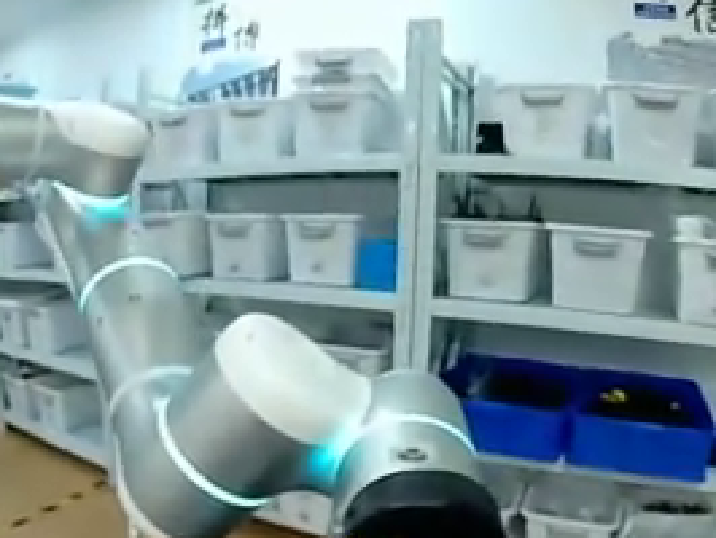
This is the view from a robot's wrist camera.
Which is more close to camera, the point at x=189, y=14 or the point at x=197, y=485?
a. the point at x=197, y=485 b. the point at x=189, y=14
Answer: a. the point at x=197, y=485
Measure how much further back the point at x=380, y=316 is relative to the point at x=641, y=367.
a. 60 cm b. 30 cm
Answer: b. 30 cm
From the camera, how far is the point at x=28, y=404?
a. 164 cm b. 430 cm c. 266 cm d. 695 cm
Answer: c. 266 cm
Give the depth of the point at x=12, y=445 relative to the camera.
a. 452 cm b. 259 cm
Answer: b. 259 cm
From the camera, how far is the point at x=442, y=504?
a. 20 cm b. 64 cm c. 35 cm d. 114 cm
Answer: a. 20 cm
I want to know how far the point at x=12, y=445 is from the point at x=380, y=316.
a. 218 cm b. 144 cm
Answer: a. 218 cm
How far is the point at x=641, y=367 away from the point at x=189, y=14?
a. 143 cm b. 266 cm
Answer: b. 266 cm
